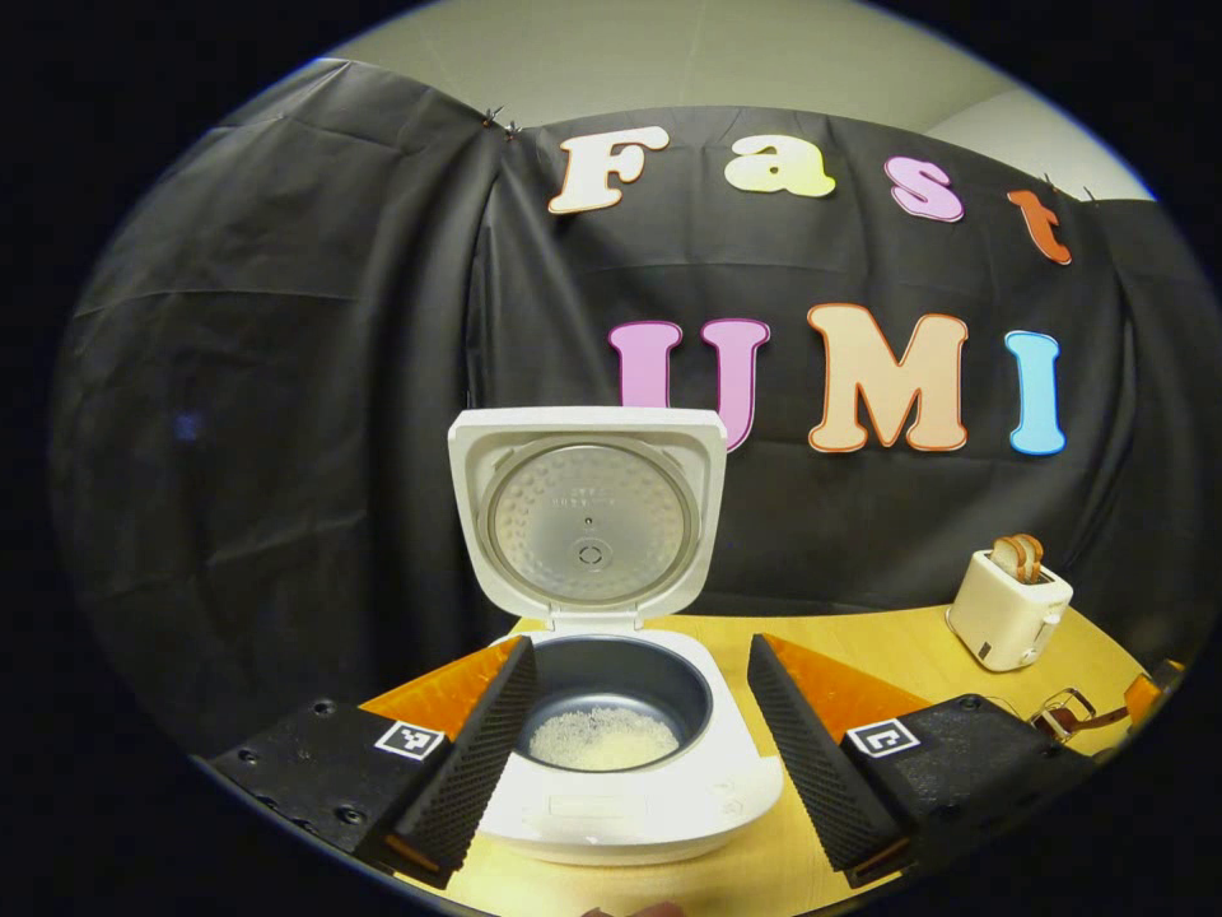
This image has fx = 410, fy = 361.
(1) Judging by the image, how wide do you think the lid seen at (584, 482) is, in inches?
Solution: 9 in, roughly.
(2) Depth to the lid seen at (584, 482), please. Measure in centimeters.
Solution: I'd say 33 cm.
